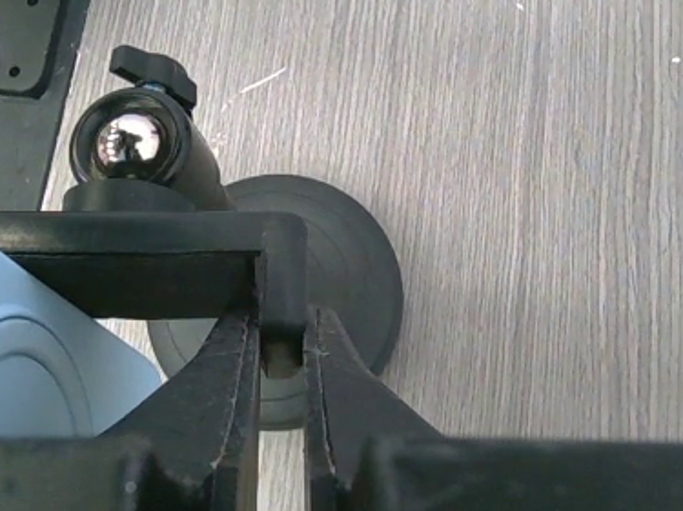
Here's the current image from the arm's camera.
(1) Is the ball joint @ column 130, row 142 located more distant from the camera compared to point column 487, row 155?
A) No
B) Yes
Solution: A) No
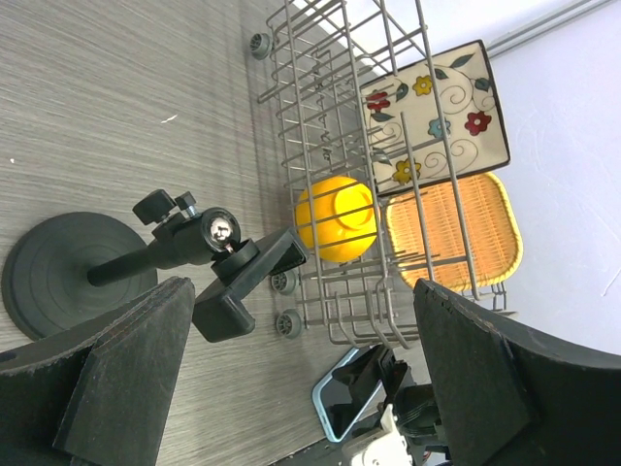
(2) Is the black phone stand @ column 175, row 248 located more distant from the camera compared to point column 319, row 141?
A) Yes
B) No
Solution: B) No
